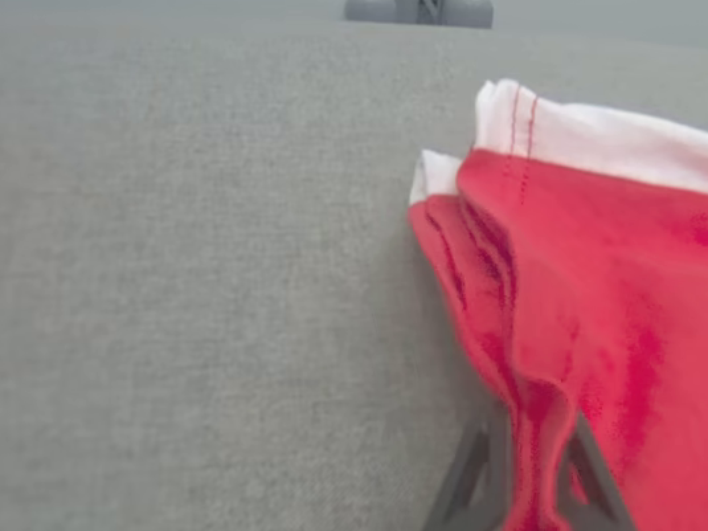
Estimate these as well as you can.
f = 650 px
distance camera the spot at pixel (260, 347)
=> Its depth is about 154 mm.
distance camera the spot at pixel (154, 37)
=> Its depth is about 244 mm.
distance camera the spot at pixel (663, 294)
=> Its depth is about 135 mm.
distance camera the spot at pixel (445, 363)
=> Its depth is about 150 mm.
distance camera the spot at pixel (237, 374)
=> Its depth is about 149 mm.
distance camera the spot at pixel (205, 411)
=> Its depth is about 143 mm.
